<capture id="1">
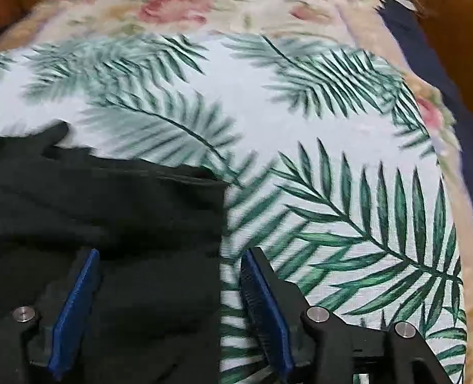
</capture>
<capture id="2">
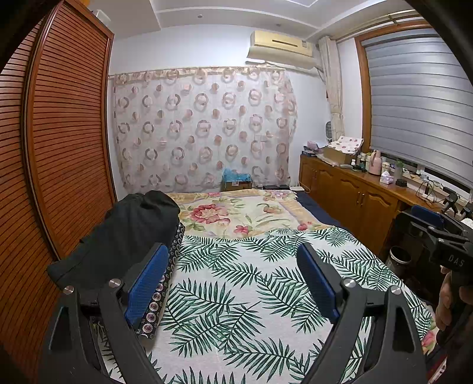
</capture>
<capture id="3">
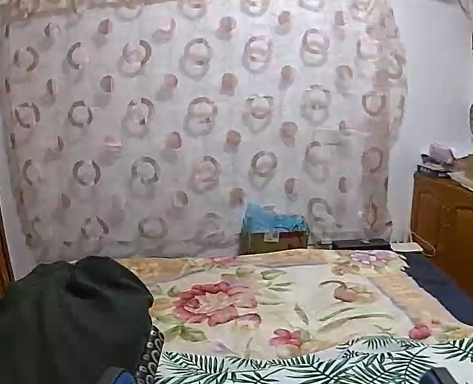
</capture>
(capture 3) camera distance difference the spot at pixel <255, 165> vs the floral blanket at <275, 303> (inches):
39
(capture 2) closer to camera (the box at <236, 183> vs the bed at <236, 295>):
bed
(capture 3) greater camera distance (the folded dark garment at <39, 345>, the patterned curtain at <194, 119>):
patterned curtain
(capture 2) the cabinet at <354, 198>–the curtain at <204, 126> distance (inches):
68
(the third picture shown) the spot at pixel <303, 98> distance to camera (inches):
83
